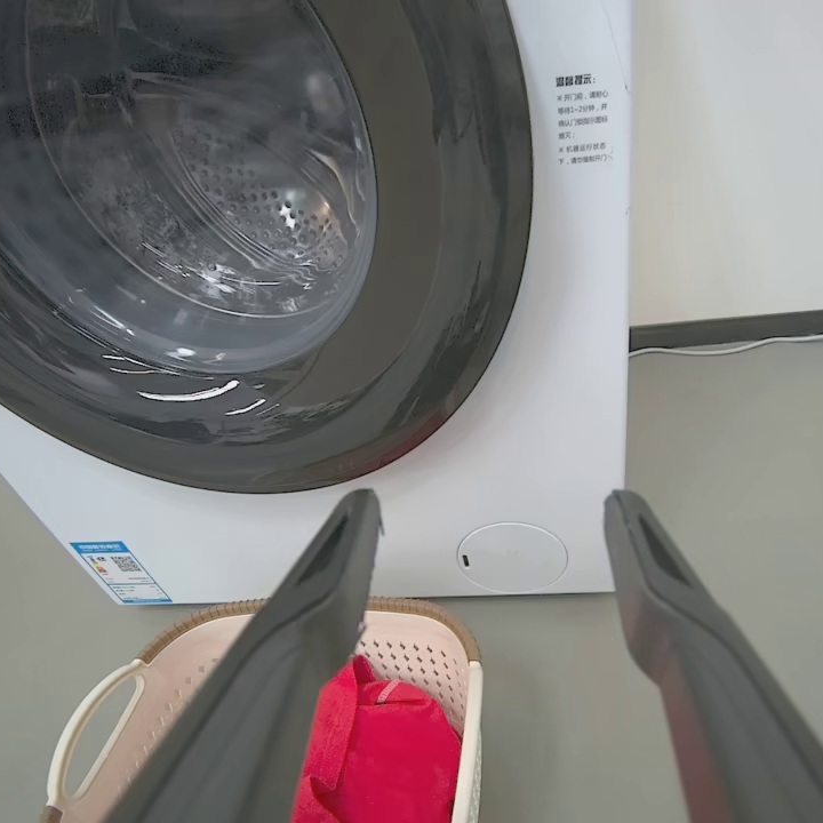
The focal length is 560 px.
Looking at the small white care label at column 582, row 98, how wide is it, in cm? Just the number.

3.2

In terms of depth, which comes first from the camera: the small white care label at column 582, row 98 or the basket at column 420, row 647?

small white care label

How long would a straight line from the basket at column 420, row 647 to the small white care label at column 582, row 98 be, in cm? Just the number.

42.1

